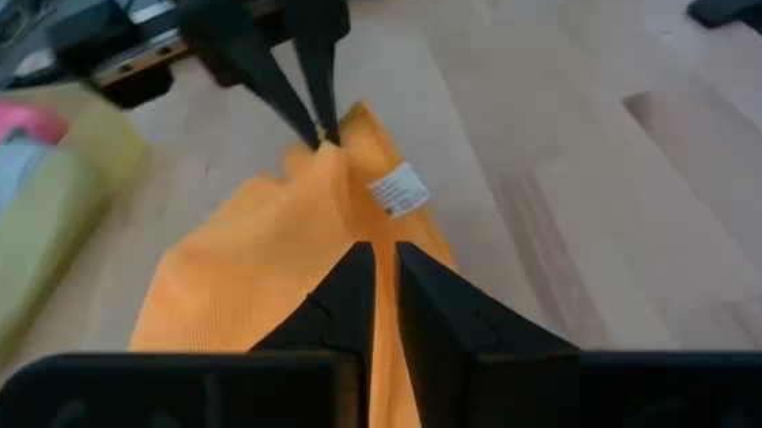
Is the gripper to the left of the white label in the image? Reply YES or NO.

YES

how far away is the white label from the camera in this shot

171 millimetres

